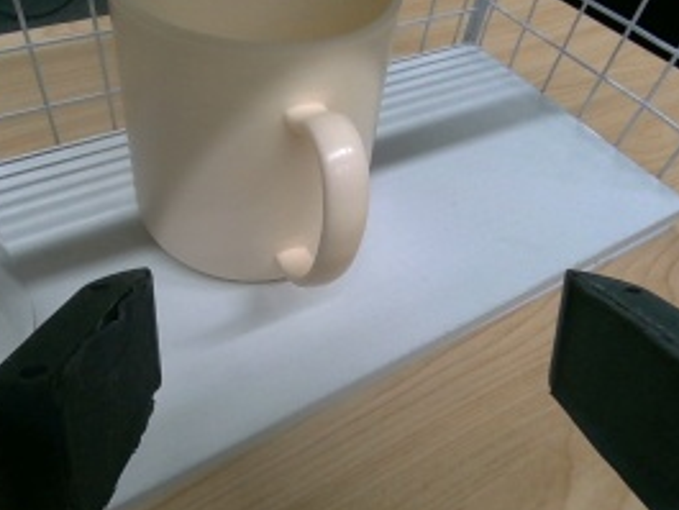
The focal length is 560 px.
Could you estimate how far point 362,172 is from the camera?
0.433 ft

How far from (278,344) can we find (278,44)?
9.5 centimetres

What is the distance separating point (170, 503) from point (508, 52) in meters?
0.33

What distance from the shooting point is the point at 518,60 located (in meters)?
0.36

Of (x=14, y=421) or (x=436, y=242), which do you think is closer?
(x=14, y=421)

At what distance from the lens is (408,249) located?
0.22 m

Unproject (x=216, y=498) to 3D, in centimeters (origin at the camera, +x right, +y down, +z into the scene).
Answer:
(-3.7, 7.3, 16.3)

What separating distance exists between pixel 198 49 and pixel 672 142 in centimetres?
29.5

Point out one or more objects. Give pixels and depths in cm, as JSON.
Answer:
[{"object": "cream mug", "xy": [244, 119], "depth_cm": 14.3}]

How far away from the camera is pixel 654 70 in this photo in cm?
38.3

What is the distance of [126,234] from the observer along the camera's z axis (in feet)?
0.66

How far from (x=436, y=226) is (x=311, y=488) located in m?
0.11

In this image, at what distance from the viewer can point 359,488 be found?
0.565ft

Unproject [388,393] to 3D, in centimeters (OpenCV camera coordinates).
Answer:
(1.7, 4.9, 19.6)

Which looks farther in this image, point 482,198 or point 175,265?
point 482,198

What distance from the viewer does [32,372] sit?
0.211 ft

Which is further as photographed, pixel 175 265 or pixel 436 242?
pixel 436 242

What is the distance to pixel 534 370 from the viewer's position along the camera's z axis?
0.21 meters
